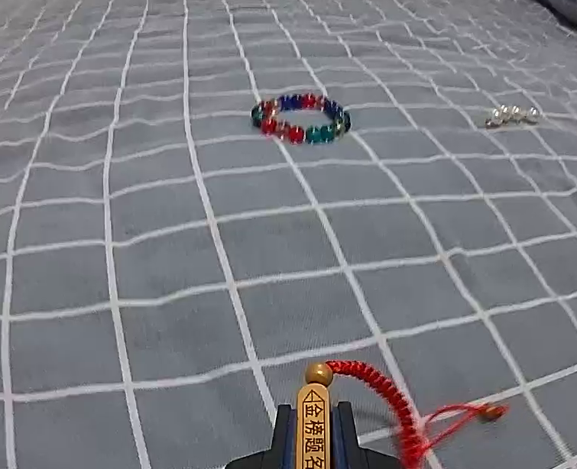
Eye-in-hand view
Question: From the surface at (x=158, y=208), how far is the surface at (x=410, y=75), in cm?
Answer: About 26.4 cm apart.

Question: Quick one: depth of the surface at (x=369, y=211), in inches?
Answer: Its depth is about 8.9 in.

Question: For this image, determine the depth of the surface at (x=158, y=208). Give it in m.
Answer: Depth: 0.222 m.

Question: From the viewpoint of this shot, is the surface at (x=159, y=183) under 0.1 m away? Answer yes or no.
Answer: no

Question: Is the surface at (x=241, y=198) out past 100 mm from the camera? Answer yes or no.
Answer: yes

